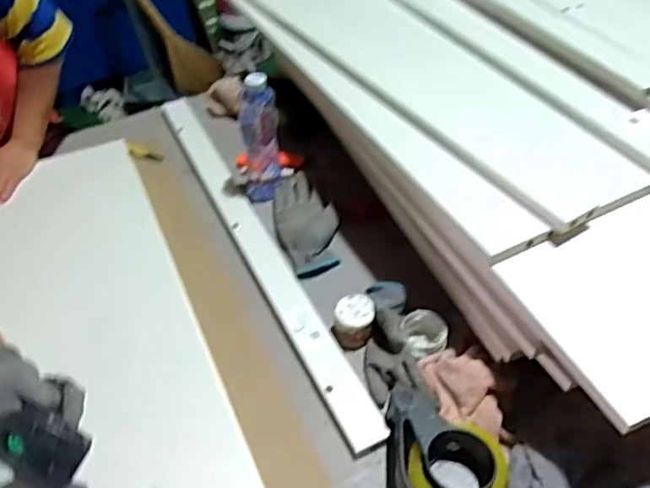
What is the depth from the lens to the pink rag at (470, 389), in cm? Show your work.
Opposite edges: (453, 349), (496, 438)
True size across the line of sight ≈ 12.4 cm
Apparent size = sqrt((496 - 453)^2 + (438 - 349)^2) = 99 px
Focal length ≈ 590 px
Depth = focal length * true size / apparent size = 590 * 12.4 / 99 = 73.9 cm
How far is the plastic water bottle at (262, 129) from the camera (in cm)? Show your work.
Opposite edges: (255, 72), (261, 202)
True size across the line of sight ≈ 21.6 cm
Apparent size = sqrt((261 - 255)^2 + (202 - 72)^2) = 130 px
Depth = focal length * true size / apparent size = 590 * 21.6 / 130 = 98.0 cm
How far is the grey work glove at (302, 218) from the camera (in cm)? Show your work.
Opposite edges: (283, 178), (329, 270)
True size across the line of sight ≈ 16.9 cm
Apparent size = sqrt((329 - 283)^2 + (270 - 178)^2) = 103 px
Depth = focal length * true size / apparent size = 590 * 16.9 / 103 = 96.8 cm
